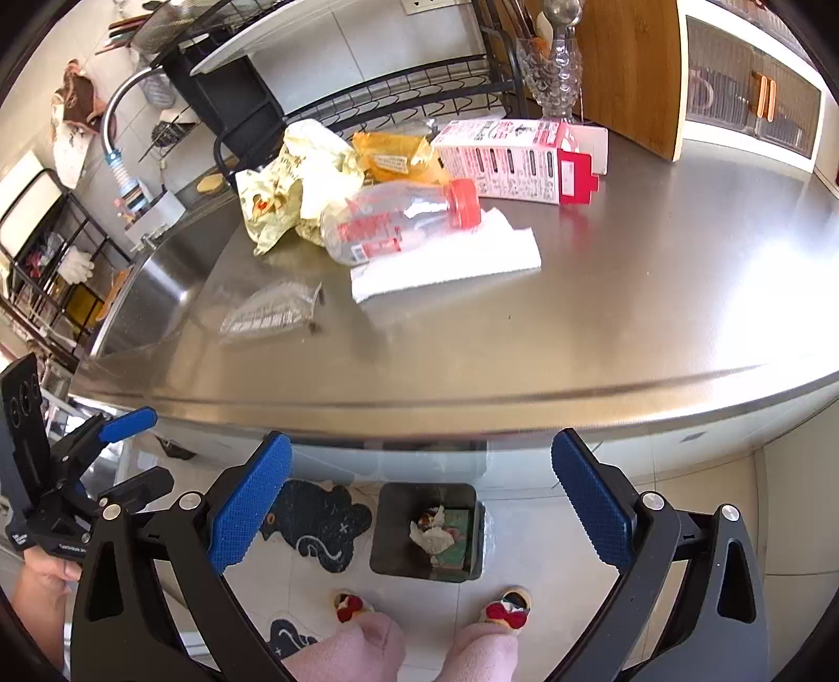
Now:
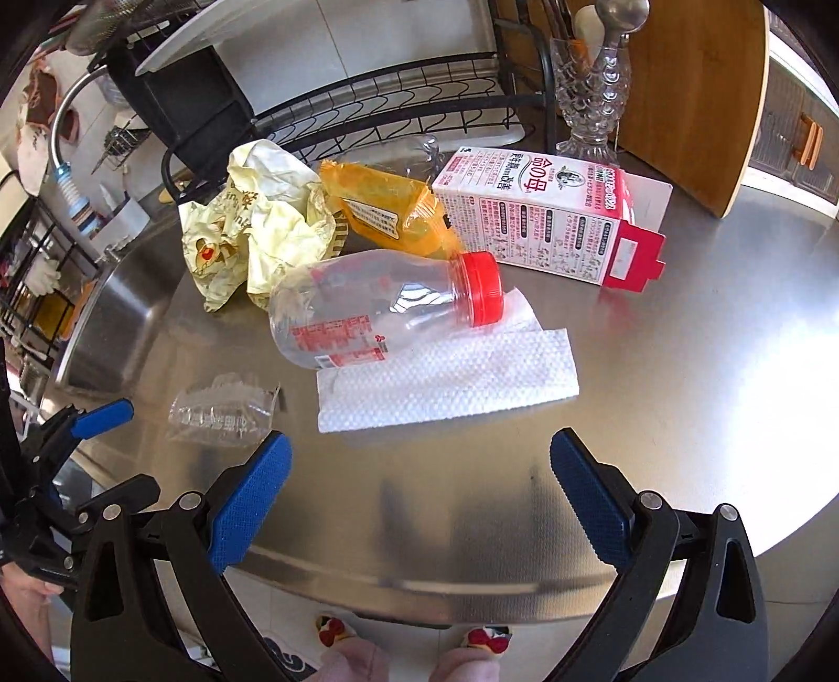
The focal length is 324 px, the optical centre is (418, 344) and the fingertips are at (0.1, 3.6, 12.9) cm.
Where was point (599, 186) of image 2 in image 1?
[545, 132]
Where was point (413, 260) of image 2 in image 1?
[419, 185]
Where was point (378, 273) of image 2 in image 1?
[395, 195]
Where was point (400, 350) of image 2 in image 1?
[411, 243]
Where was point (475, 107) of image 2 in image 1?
[464, 95]
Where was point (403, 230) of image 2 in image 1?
[411, 166]
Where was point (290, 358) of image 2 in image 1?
[333, 256]
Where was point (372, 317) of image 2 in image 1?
[391, 216]
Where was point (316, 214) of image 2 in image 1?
[349, 171]
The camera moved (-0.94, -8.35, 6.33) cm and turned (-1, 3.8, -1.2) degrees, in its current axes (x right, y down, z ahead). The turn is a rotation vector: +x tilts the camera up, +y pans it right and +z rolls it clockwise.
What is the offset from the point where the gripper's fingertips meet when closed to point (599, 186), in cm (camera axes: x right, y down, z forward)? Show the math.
Same point in image 1: (545, 132)
Lens distortion: significant, but it mostly cancels in the depth
Without the rotation = (545, 132) rotated by (1, -3.8, 1.2) degrees = (526, 131)
Shift in x = 526 - 599 = -73 px
Pixels from centre = 526 - 418 = 108 px
Depth = (focal length * move right - pixels from centre * move ahead) / shift = (324 * (-0.94) - 108 * 6.33) / (-73) = (-304.56 - 683.64) / (-73) = -988.2 / (-73) = 13.5 cm
Right of the camera: about 9.5 cm
Down from the camera: about -8.3 cm
Offset = (right, down, depth) - fingertips = (9.5, -8.3, 13.5) - (0.1, 3.6, 12.9) = (9.4, -11.9, 0.6) cm
If I closed now, would that point be between the fingertips? no
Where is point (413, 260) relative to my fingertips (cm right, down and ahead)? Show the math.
Same point in image 1: (419, 185)
Lens distortion: too large to triangulate
Depth by eye: about 16.1 cm
Right of the camera = (x - centre x) * depth / focal length = (413 - 418) * 16.1 / 324 = -0.2 cm
Down from the camera = (y - centre y) * depth / focal length = (260 - 344) * 16.1 / 324 = -4.2 cm
Offset = (right, down, depth) - fingertips = (-0.2, -4.2, 16.1) - (0.1, 3.6, 12.9) = (-0.3, -7.8, 3.2) cm
If I closed now, would that point be between the fingertips? no
